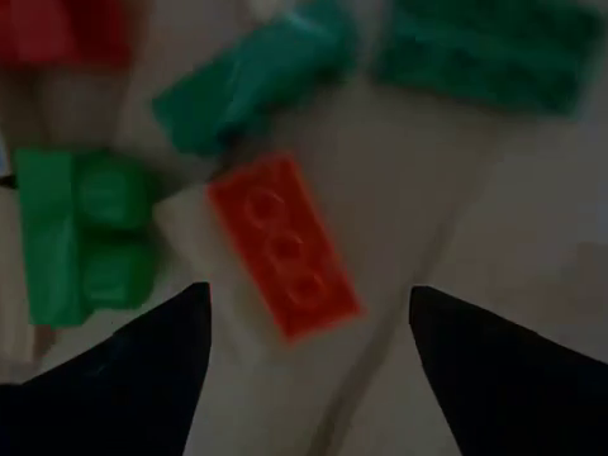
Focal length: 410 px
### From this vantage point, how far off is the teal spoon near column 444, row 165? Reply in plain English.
This image doesn't seem to have a teal spoon in it.

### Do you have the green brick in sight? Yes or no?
yes

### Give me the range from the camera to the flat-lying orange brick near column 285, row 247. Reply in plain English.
The depth of the flat-lying orange brick near column 285, row 247 is 14.0 centimetres.

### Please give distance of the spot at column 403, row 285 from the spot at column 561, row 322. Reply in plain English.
The actual distance between the spot at column 403, row 285 and the spot at column 561, row 322 is close to 6.7 centimetres.

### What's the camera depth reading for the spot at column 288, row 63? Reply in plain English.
In this image, the depth of the spot at column 288, row 63 is roughly 13.1 centimetres.

